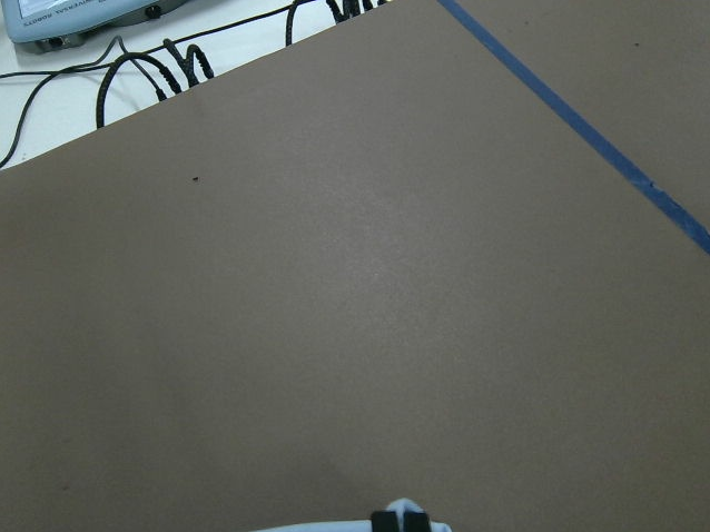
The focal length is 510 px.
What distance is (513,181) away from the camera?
0.950 ft

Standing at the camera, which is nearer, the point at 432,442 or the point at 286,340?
the point at 432,442

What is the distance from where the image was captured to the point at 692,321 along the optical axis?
0.239 metres

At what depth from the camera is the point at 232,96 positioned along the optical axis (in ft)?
1.146

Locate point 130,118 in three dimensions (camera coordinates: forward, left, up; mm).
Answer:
(348, 152, 100)

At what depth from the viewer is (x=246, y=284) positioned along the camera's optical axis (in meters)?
0.274

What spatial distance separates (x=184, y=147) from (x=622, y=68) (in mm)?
283

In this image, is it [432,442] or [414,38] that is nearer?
[432,442]

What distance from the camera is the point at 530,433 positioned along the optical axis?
22.2cm

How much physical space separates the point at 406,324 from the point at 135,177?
0.639ft

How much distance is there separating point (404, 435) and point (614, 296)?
122mm

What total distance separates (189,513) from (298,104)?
24.6 cm

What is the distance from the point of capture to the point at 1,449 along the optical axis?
0.796ft

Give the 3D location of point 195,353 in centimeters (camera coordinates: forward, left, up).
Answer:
(25.7, 8.0, -4.4)

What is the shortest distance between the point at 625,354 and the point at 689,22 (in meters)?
0.248

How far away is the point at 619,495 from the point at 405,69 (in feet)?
0.896

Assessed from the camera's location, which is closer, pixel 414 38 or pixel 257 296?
pixel 257 296

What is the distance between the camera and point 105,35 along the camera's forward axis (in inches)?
22.44

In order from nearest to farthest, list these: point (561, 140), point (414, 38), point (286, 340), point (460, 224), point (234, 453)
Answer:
1. point (234, 453)
2. point (286, 340)
3. point (460, 224)
4. point (561, 140)
5. point (414, 38)

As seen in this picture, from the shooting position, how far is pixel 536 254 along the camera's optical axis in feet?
0.870

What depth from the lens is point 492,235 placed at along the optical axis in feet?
0.897

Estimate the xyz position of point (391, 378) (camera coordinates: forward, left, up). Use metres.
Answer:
(0.240, -0.017, -0.053)

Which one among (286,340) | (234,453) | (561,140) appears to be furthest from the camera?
(561,140)
